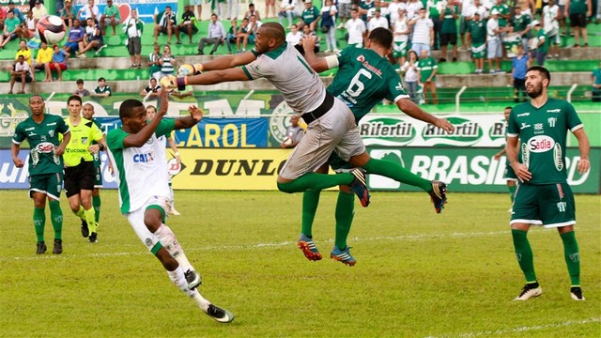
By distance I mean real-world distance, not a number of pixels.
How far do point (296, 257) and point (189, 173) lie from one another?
609 inches

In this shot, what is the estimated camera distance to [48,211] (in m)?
24.6

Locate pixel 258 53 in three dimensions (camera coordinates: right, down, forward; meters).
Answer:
(-0.46, -1.27, 11.16)

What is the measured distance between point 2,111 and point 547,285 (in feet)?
85.0

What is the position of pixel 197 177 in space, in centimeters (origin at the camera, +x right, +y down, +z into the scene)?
(-313, 27, 3084)

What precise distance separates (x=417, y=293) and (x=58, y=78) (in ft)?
101

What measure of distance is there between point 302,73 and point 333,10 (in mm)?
24918

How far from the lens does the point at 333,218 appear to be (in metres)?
22.6

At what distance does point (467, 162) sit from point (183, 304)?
59.6 feet

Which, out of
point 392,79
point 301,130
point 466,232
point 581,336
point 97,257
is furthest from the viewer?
point 301,130

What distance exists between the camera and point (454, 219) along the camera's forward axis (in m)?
22.4

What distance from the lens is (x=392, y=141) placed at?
3034 centimetres

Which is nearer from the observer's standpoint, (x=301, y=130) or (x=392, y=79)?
(x=392, y=79)

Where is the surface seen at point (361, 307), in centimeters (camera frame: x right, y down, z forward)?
(69, 158, 1158)

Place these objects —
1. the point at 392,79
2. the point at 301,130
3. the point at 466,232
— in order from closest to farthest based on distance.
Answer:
the point at 392,79 < the point at 466,232 < the point at 301,130

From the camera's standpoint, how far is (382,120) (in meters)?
30.7

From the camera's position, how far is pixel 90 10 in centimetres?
4222

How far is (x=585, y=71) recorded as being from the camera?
33062 millimetres

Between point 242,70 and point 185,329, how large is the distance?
2800 millimetres

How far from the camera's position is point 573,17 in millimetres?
33250

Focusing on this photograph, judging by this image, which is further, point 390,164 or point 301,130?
point 301,130

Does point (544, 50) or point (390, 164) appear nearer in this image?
point (390, 164)

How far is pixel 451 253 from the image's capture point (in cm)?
1658
